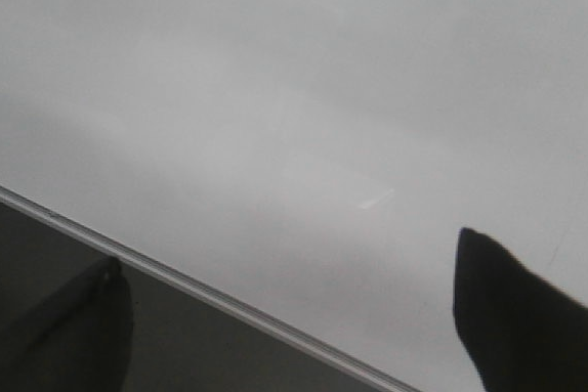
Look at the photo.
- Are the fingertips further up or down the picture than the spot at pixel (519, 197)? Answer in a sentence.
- The fingertips are further down in the picture.
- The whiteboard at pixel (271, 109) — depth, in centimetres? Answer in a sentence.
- The camera is 30.8cm from the whiteboard.
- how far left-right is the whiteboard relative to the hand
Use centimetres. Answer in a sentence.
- It's 1.3cm left.
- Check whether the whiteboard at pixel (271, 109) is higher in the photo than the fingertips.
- Yes.
